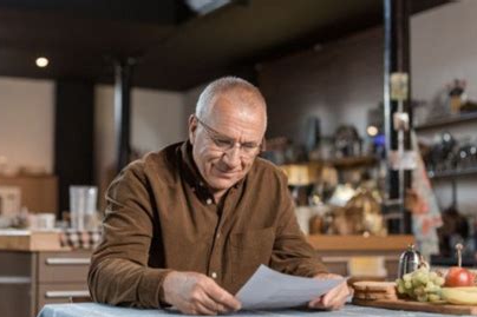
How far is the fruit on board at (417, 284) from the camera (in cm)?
238.9
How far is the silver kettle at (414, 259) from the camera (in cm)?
274.4
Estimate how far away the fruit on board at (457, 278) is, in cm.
248.8
